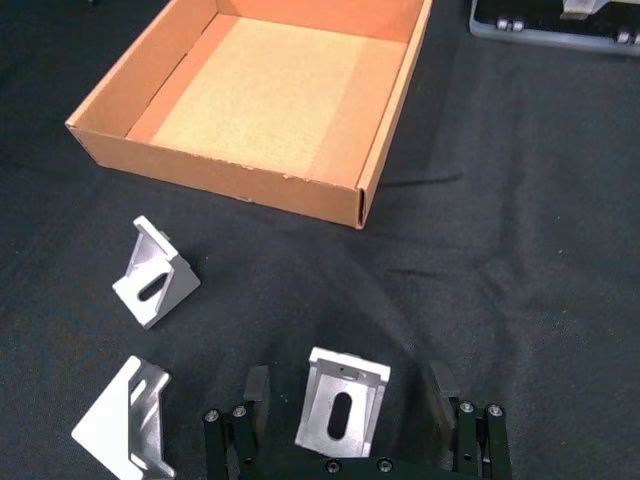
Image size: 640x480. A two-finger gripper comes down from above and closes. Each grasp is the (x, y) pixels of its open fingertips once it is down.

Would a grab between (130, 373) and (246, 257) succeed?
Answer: No

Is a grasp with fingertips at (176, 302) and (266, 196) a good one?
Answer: No

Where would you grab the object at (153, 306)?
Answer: [[127, 250], [181, 313]]

